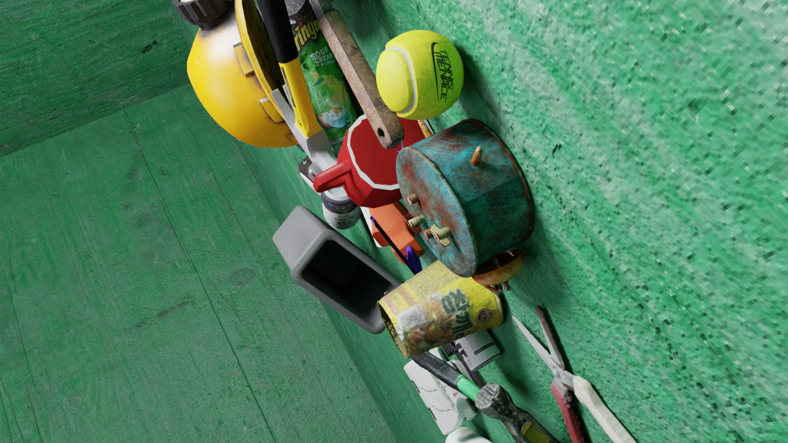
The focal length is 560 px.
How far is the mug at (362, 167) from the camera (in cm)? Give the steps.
Endpoints: (401, 118), (367, 207)
Actual size ≈ 9.6 cm
Size in the image = sqrt((401 - 367)^2 + (207 - 118)^2) = 95 px
Depth = focal length * actual size / size in the image = 560 * 9.6 / 95 = 56.6 cm
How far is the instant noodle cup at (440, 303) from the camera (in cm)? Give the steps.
Endpoints: (390, 333), (498, 295)
Actual size ≈ 12.2 cm
Size in the image = sqrt((498 - 390)^2 + (333 - 295)^2) = 114 px
Depth = focal length * actual size / size in the image = 560 * 12.2 / 114 = 59.9 cm
